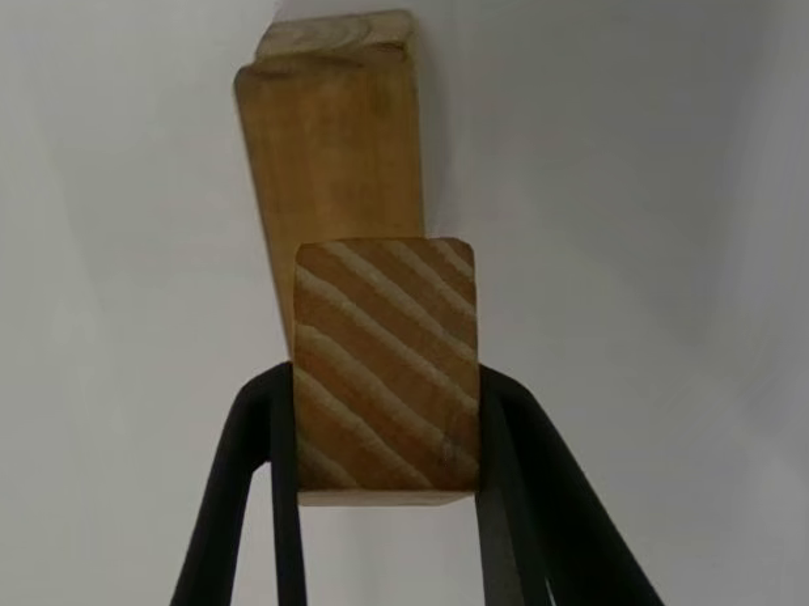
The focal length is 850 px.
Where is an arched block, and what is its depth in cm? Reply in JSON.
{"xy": [335, 145], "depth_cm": 14.3}
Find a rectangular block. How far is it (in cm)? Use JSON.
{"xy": [385, 367], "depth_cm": 11.1}
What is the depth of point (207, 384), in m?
0.232
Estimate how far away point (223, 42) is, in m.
0.178
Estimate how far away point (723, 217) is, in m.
0.192
